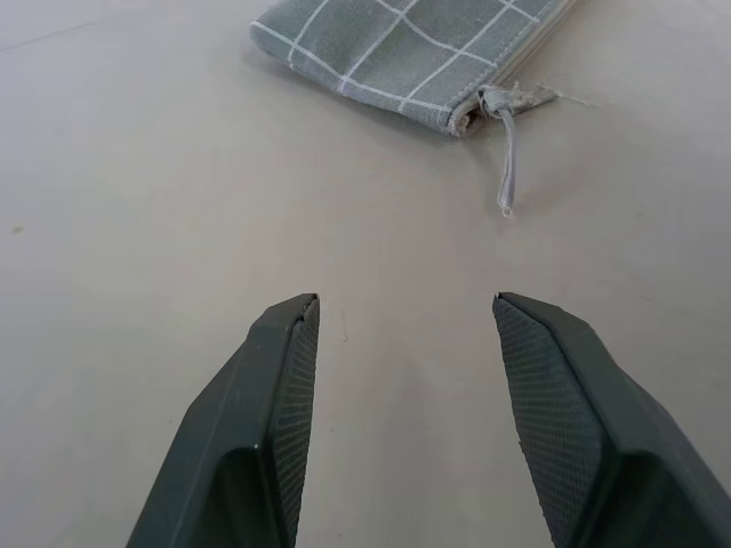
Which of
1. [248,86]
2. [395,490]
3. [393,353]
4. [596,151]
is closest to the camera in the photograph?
[395,490]

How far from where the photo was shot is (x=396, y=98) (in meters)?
0.190

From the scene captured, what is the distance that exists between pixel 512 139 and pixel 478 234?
0.047 m

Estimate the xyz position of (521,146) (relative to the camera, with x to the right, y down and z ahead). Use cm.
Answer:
(5.9, -4.9, 17.0)

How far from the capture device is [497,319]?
112 mm

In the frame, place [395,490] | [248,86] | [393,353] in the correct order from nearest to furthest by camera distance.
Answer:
[395,490], [393,353], [248,86]

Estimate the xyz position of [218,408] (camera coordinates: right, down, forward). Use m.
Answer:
(-0.021, 0.018, 0.063)

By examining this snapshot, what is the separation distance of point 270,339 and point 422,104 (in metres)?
0.145

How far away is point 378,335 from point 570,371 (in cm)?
6.6

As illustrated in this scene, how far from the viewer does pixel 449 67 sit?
19.7 centimetres

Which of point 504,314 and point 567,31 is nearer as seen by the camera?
point 504,314

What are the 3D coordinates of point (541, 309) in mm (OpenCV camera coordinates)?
(33, 6, 85)

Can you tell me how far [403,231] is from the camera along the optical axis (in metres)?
0.152

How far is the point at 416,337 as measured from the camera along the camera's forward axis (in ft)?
0.410

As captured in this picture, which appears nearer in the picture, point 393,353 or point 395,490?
point 395,490

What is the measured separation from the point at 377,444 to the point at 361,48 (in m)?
0.179

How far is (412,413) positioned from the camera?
10.7cm

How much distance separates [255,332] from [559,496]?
5.5 centimetres

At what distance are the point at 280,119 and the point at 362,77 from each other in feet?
0.138

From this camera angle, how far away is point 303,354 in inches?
3.12

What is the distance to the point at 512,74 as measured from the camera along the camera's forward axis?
19.3 centimetres

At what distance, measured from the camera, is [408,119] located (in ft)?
0.615

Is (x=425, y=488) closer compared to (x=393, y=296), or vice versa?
(x=425, y=488)
